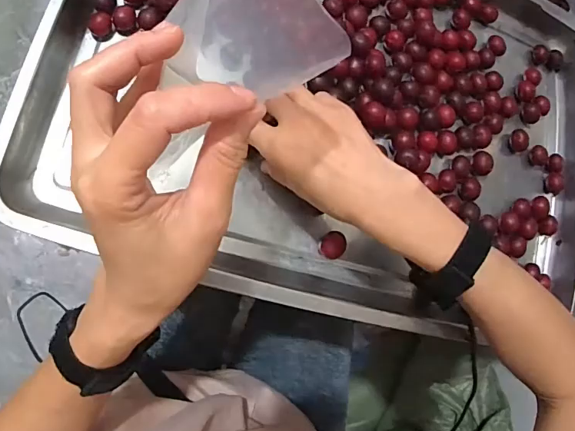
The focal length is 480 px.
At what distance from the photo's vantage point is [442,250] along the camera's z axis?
30.9cm

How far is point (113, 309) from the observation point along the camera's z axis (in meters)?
0.223

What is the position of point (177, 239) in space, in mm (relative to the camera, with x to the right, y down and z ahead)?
(-47, 10, 202)

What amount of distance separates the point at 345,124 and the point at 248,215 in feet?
0.416

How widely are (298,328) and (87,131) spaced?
0.411m

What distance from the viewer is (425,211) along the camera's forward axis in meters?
0.312

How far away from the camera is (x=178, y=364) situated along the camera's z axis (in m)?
0.536

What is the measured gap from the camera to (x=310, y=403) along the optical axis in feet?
1.771

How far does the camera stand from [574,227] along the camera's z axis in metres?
0.465

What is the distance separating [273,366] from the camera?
0.550 metres

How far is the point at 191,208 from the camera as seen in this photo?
0.661 ft

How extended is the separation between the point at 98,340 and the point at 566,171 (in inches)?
19.82

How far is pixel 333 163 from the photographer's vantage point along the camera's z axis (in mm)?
325

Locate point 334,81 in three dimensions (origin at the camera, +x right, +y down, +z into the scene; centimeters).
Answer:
(4.5, -11.9, 41.8)

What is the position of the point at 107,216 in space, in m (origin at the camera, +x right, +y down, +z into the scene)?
(-0.071, 0.001, 0.180)
